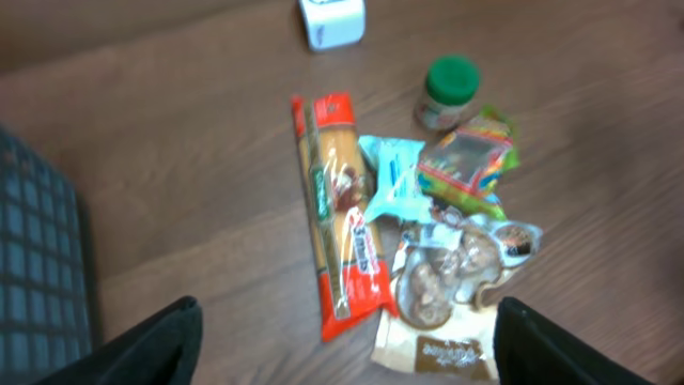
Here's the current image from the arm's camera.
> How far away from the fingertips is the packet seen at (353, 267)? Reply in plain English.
The packet seen at (353, 267) lies roughly 29 cm from the fingertips.
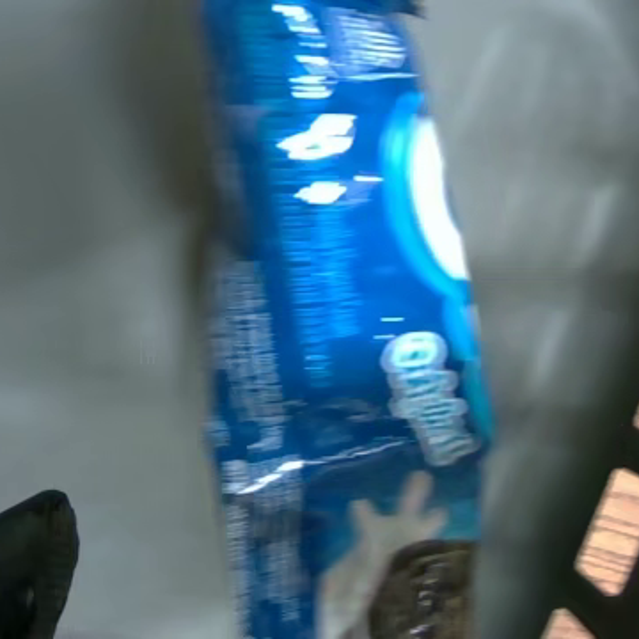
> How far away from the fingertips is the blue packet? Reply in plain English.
The blue packet lies roughly 6 cm from the fingertips.
